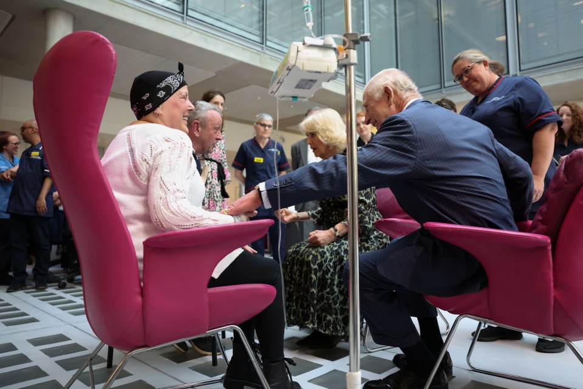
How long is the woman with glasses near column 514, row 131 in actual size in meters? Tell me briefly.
around 1.53 m
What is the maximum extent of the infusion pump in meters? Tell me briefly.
Best guess, 0.24 m.
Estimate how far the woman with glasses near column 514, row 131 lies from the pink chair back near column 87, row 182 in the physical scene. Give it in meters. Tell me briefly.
Around 2.13 m.
